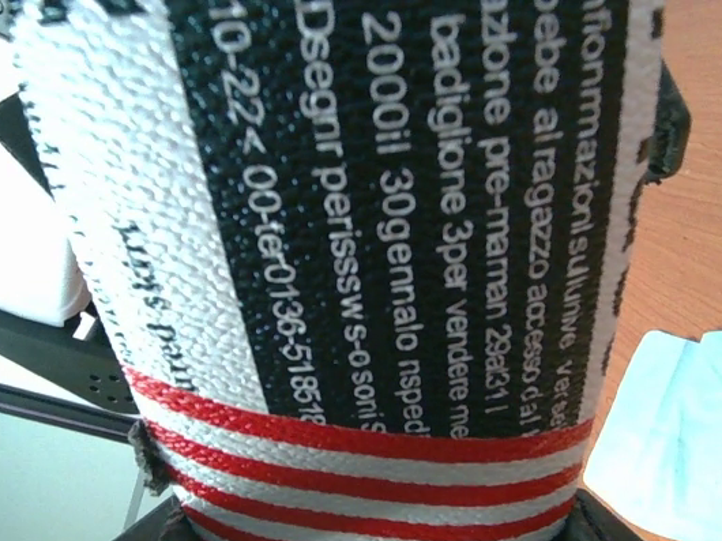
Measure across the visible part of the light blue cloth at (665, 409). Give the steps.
Actual span: about 13.9 cm
Edges: (656, 533), (671, 335)
Apparent span = sqrt((671 - 656)^2 + (533 - 335)^2) = 199 px
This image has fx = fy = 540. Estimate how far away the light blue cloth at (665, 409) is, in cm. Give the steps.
Distance = focal length * actual span / apparent span = 540 * 13.9 / 199 = 37.7 cm
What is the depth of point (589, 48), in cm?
4.8
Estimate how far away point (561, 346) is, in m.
0.06
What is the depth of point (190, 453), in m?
0.07
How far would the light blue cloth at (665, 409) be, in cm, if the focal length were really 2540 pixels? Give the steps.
Distance = focal length * actual span / apparent span = 2540 * 13.9 / 199 = 177.4 cm
